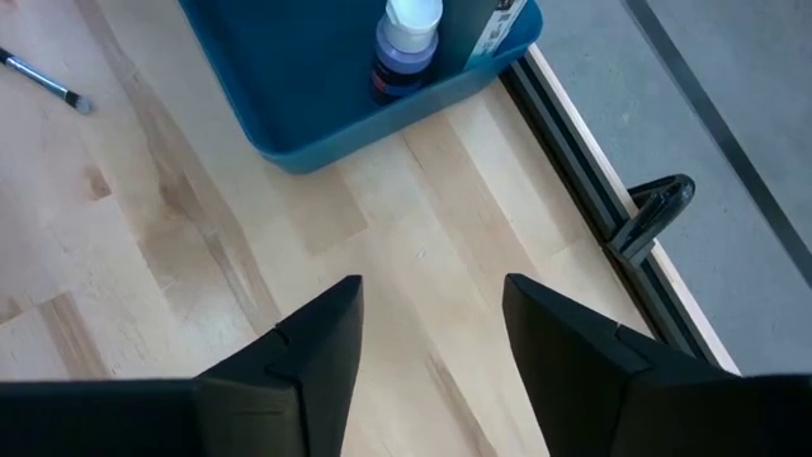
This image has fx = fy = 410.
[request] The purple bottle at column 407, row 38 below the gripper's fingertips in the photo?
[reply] no
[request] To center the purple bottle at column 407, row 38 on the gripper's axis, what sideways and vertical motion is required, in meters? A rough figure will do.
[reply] 0.01 meters to the left, then 0.07 meters up
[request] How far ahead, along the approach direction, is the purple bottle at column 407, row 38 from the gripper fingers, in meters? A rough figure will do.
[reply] approx. 0.13 meters
